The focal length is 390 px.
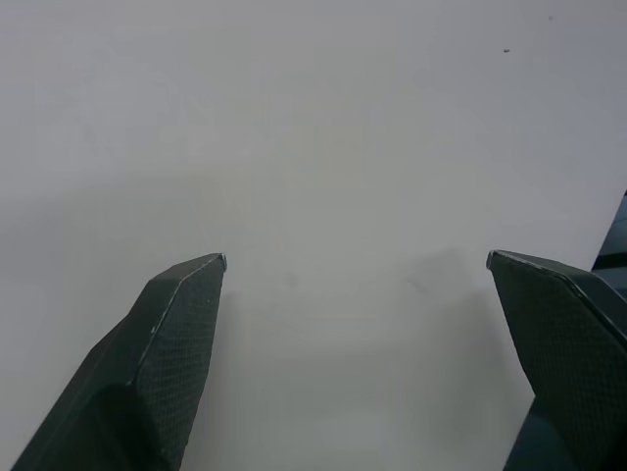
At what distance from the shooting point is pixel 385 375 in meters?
0.097

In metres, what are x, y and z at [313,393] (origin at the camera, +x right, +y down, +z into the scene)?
(0.000, 0.039, 0.096)

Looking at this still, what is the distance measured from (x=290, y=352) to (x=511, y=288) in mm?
56

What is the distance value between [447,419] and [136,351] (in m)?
0.071

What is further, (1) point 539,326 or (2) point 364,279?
(2) point 364,279

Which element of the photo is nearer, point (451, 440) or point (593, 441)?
point (593, 441)

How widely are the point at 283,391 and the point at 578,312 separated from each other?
0.066 meters

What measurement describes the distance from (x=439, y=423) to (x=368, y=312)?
0.103 ft

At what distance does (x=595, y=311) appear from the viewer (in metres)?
0.063

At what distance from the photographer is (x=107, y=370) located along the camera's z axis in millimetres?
57

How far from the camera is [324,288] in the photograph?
0.109 meters

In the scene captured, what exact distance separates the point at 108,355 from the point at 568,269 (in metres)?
0.085

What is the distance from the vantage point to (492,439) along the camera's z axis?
0.087 metres

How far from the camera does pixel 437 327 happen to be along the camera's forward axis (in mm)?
102

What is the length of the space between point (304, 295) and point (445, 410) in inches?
1.78

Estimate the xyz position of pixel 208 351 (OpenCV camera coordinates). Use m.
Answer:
(-0.023, 0.025, 0.084)

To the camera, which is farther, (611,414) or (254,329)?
(254,329)

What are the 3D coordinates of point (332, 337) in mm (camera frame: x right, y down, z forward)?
(5, 27, 103)

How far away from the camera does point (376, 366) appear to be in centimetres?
9.9

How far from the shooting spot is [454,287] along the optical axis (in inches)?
4.22

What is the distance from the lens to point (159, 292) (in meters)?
0.069
